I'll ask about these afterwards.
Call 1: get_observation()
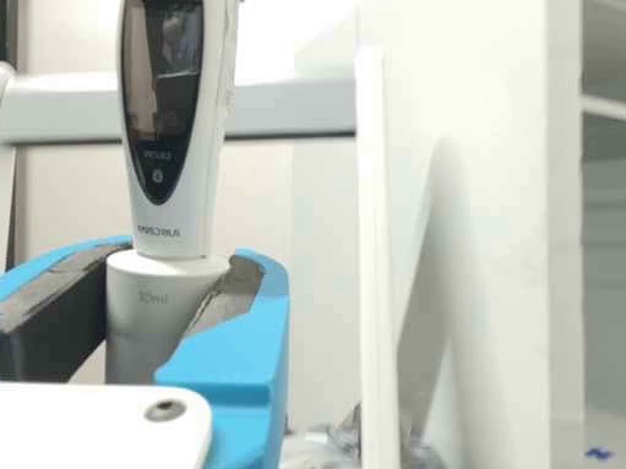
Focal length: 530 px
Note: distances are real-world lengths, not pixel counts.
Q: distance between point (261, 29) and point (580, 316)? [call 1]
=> 1.082m
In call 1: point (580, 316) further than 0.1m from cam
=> yes
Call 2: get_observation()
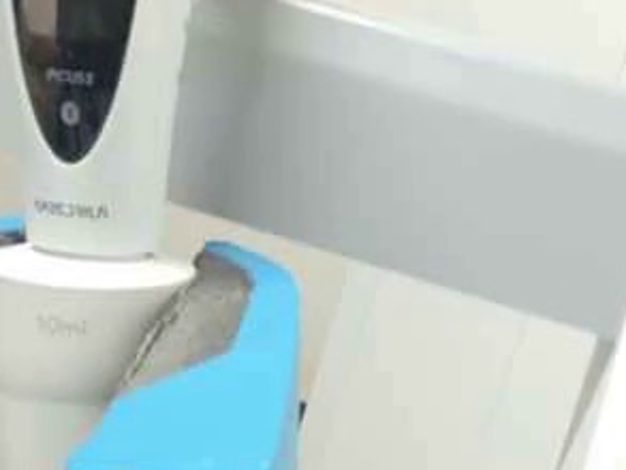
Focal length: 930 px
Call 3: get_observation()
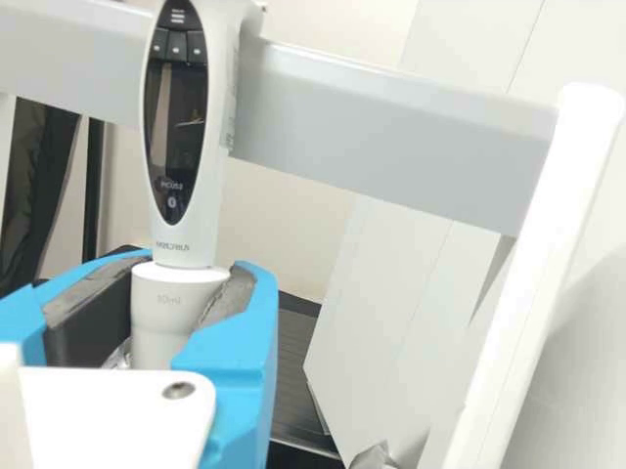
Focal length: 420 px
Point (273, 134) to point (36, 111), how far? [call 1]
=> 0.169m
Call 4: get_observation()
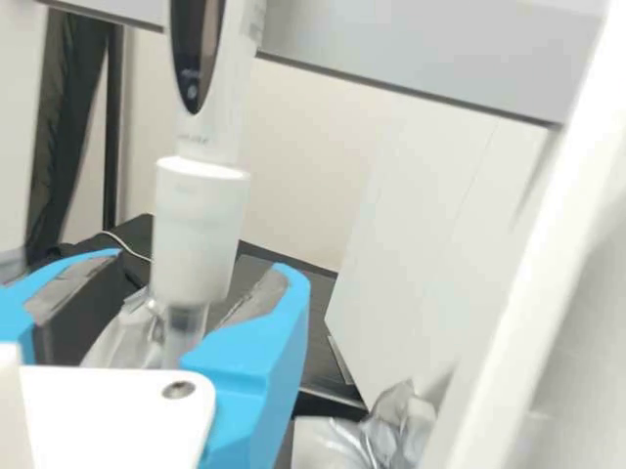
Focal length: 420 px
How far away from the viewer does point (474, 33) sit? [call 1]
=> 0.365m
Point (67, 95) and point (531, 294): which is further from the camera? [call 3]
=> point (67, 95)
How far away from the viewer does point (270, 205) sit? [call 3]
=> 1.057m
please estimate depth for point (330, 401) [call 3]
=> 0.460m
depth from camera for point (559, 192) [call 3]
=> 0.163m
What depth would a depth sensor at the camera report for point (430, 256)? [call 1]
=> 0.405m
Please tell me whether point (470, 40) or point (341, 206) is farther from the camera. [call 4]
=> point (341, 206)
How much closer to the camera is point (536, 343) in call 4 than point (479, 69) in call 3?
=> 0.141m
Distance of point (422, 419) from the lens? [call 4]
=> 0.284m
